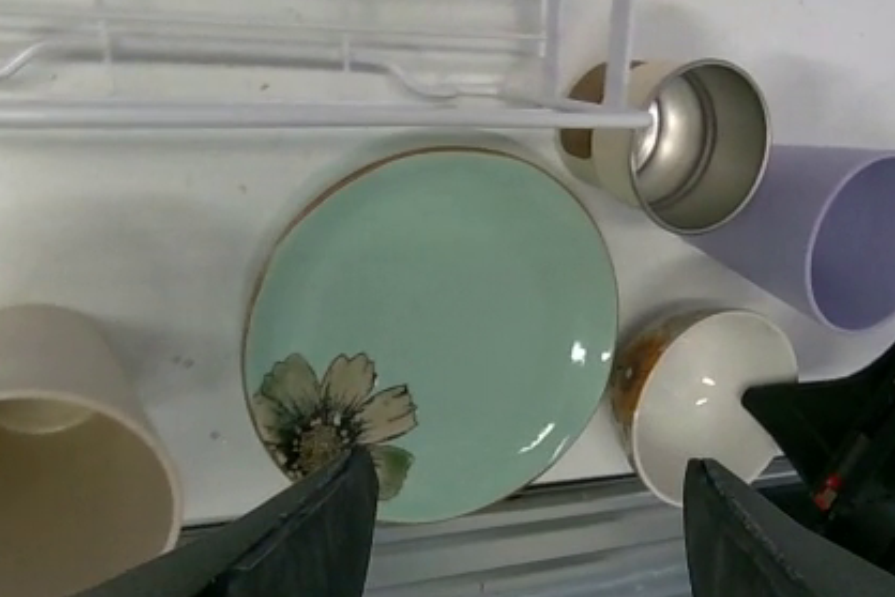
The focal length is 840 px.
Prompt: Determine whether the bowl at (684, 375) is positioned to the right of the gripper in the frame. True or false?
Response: True.

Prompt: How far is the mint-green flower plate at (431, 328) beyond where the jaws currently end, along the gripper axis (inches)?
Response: 8.1 in.

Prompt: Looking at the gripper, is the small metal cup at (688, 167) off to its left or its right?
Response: Right.

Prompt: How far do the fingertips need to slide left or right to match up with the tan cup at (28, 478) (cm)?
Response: Left 20.7 cm.

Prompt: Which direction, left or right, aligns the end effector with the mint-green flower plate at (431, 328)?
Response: Left.

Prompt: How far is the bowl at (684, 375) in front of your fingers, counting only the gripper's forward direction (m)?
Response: 0.252 m.

